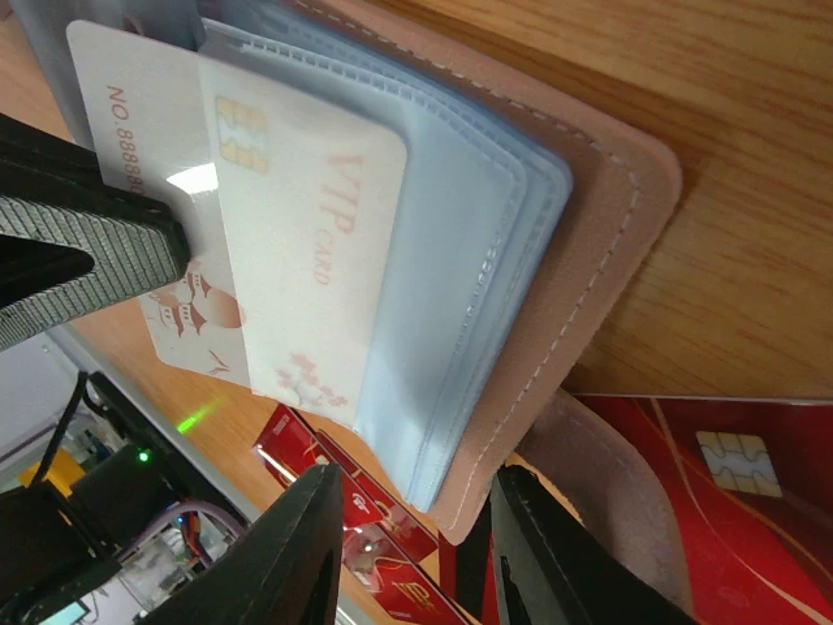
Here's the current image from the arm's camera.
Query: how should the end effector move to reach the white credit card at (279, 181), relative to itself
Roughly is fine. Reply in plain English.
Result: To get to the white credit card at (279, 181): 0.02 metres left, 0.05 metres up and 0.01 metres forward.
